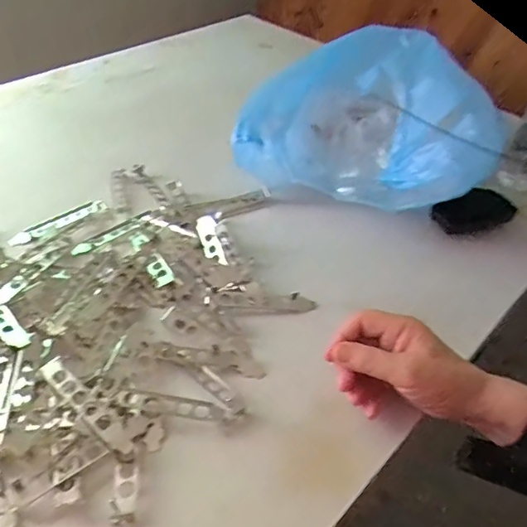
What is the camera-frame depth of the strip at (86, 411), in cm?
42.9
